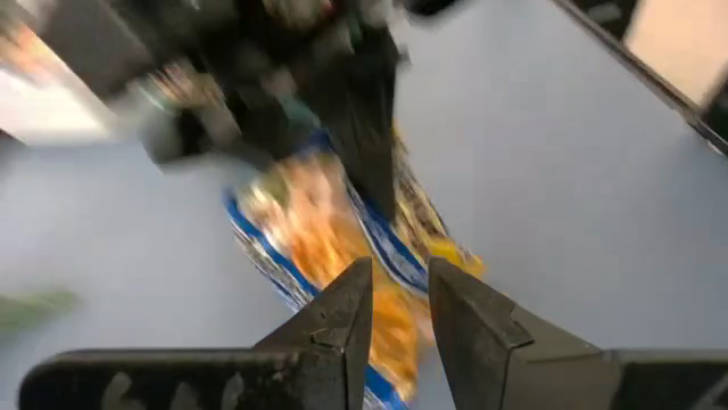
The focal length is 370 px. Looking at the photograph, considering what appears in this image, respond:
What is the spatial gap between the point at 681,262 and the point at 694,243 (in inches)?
0.69

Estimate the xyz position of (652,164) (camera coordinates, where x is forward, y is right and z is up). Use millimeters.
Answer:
(259, 202, 31)

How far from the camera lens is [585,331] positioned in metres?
0.198

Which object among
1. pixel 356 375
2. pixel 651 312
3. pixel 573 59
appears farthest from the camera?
pixel 573 59

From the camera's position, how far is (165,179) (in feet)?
1.094

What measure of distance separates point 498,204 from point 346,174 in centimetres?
14.5

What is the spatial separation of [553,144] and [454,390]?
25.4 cm

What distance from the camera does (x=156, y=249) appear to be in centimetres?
28.3

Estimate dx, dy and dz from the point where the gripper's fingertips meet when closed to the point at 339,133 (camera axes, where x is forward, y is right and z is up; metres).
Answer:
(0.040, -0.021, 0.049)

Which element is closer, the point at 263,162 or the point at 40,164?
the point at 263,162

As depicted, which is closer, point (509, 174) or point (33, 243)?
point (509, 174)

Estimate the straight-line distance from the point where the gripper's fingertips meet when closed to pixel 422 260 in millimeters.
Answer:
58

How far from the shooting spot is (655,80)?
0.311 meters

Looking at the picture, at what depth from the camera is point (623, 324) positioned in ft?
0.648

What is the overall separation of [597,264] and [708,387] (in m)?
0.213

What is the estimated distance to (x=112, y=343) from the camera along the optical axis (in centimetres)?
23.9

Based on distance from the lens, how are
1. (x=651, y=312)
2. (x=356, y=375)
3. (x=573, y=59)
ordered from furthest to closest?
(x=573, y=59), (x=651, y=312), (x=356, y=375)

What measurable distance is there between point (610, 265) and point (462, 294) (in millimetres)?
187

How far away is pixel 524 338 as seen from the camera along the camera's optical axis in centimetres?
6.1

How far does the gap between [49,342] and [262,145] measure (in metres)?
0.222

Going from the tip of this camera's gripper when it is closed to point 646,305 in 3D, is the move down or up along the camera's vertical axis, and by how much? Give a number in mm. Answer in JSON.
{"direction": "down", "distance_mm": 35}

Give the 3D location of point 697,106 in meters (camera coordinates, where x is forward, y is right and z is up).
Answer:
(0.271, 0.246, 0.076)

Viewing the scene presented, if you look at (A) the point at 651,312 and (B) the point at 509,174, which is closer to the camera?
(A) the point at 651,312

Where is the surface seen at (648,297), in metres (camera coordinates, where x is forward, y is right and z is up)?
(0.204, 0.157, -0.050)

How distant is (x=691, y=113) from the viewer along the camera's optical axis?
27.5cm

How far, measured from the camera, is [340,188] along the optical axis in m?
0.157

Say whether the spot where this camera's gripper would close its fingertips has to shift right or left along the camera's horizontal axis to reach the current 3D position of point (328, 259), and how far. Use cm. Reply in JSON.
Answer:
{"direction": "left", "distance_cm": 2.7}
